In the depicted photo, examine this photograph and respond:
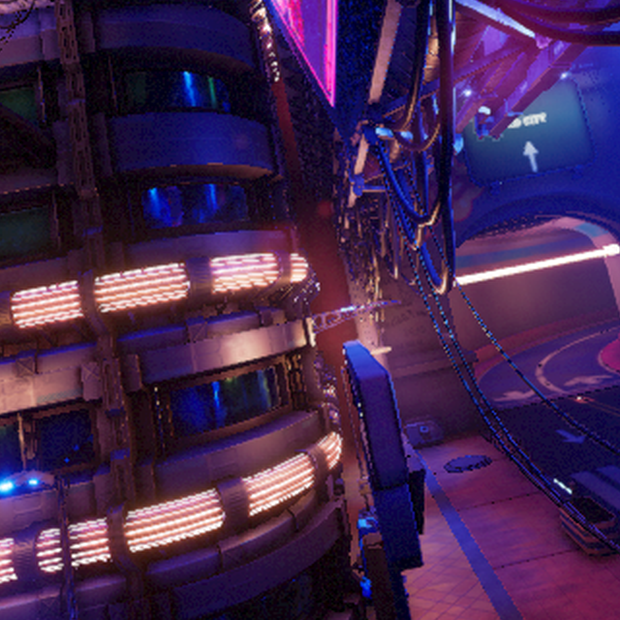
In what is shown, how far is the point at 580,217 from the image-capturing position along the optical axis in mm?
39619

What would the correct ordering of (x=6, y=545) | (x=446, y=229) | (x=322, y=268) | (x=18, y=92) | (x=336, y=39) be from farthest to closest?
1. (x=322, y=268)
2. (x=18, y=92)
3. (x=6, y=545)
4. (x=446, y=229)
5. (x=336, y=39)

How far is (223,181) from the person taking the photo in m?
15.5

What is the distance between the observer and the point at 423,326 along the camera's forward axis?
35.4m

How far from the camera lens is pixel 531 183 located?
35.1m

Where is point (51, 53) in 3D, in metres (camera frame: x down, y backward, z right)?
(-6.00, -13.86, -6.00)

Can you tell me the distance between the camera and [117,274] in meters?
13.5

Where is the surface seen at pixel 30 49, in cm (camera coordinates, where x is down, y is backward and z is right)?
(-615, -1402, -656)

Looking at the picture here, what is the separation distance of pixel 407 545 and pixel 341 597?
39.3ft

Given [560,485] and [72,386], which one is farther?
[560,485]

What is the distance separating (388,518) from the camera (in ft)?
18.5

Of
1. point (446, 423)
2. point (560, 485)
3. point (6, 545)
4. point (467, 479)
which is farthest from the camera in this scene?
point (446, 423)

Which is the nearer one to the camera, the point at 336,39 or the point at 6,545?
the point at 336,39

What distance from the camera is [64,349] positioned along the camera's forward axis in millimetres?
14082

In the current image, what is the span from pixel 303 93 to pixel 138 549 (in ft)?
45.6

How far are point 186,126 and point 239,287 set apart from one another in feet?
13.2

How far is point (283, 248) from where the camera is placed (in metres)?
16.4

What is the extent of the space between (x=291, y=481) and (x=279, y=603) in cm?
297

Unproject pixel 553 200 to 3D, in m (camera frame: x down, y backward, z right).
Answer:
(-6.98, -37.57, 15.34)

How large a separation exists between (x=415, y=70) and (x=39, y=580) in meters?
12.9

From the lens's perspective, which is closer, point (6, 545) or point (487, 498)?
point (6, 545)

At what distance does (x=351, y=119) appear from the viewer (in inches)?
410

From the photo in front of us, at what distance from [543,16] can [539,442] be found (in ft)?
92.2
